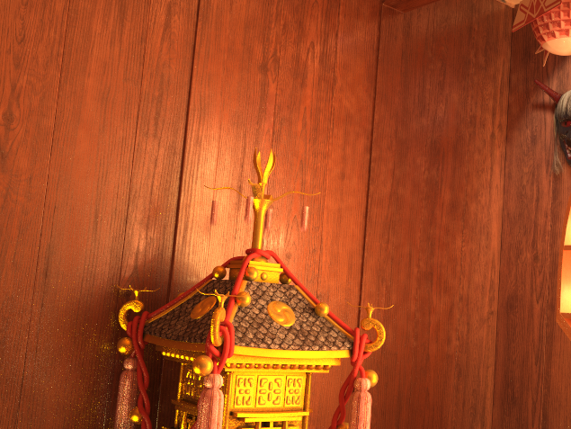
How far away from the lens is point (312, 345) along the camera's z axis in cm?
225

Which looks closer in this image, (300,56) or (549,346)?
(300,56)

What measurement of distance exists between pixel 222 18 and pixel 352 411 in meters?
1.39

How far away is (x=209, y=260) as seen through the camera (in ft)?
8.87

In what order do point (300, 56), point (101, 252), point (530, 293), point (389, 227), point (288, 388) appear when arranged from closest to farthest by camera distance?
point (288, 388), point (101, 252), point (300, 56), point (389, 227), point (530, 293)

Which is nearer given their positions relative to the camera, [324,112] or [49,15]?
[49,15]

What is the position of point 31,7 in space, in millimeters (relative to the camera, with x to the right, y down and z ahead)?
(-743, -609, 2405)

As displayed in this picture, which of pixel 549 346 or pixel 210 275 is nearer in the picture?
pixel 210 275

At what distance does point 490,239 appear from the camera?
11.5 feet

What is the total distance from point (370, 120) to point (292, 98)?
1.26 ft

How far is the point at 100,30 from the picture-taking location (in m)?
2.52

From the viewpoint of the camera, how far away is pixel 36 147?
2.39m

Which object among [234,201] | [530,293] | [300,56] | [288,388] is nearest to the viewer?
[288,388]

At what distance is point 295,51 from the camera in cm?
295

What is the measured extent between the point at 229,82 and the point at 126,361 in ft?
3.30

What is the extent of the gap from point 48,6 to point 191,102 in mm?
527

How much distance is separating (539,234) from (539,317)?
0.36 metres

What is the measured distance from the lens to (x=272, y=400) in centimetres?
228

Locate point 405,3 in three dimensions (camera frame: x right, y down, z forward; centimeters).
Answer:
(48, -85, 316)

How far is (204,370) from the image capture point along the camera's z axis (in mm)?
2028

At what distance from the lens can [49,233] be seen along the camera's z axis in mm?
2402

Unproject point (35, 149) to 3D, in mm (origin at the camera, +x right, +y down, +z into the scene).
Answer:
(-728, -190, 2392)

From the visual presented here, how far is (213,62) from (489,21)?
1.50 meters
